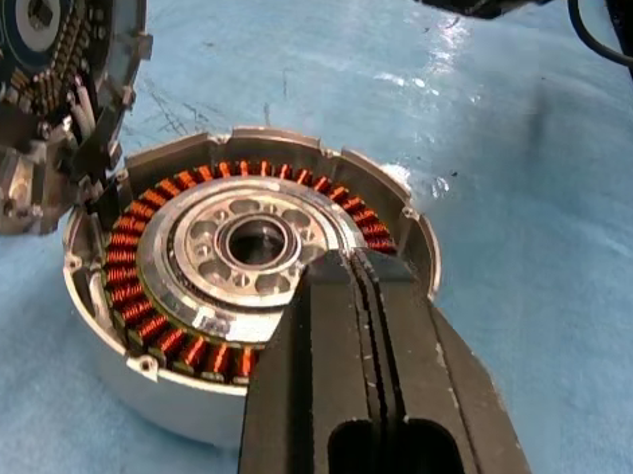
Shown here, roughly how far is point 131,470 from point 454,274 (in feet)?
0.379

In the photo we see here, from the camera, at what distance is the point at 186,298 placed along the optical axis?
0.125 metres

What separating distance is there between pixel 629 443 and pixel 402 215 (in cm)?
8.6

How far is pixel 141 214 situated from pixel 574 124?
23.1cm

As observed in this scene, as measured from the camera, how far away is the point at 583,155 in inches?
10.03

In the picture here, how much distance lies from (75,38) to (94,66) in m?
0.011

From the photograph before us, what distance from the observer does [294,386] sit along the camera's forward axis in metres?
0.065

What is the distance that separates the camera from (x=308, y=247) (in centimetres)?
14.2

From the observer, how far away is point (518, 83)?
0.302 m

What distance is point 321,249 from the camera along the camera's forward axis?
14.1 centimetres

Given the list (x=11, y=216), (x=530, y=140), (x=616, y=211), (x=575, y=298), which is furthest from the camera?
(x=530, y=140)

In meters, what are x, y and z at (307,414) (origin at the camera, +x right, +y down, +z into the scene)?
(-0.001, 0.020, 0.061)

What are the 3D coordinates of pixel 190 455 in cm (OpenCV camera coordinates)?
(-3.0, 5.2, 12.5)

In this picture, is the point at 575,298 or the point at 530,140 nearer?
the point at 575,298

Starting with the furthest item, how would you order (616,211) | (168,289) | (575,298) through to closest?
(616,211), (575,298), (168,289)

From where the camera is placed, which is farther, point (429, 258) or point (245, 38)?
point (245, 38)

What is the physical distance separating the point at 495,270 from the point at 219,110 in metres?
0.135

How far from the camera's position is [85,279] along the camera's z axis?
12.4 cm

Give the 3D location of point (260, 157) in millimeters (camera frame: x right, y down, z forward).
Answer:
(-18, -26, 172)

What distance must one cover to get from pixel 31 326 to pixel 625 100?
0.324 metres

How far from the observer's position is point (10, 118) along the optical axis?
10.2cm

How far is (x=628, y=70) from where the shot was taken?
0.342 meters

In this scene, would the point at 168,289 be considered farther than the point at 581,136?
No
